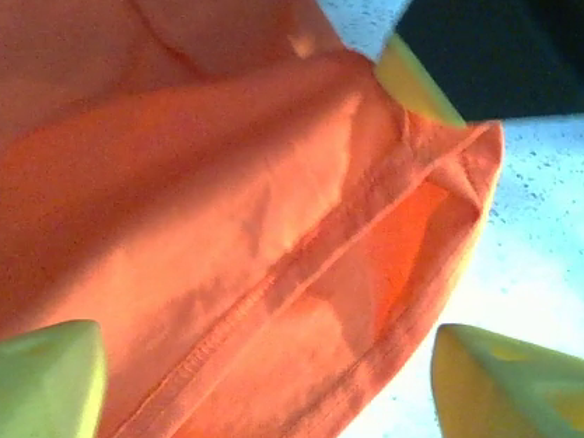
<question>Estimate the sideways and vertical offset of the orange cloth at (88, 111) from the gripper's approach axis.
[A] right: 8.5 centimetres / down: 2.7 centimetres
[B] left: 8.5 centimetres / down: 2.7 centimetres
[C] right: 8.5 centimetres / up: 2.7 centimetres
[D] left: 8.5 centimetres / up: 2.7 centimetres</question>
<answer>B</answer>
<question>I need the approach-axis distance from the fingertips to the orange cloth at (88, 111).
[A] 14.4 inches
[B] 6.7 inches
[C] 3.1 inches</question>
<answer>B</answer>
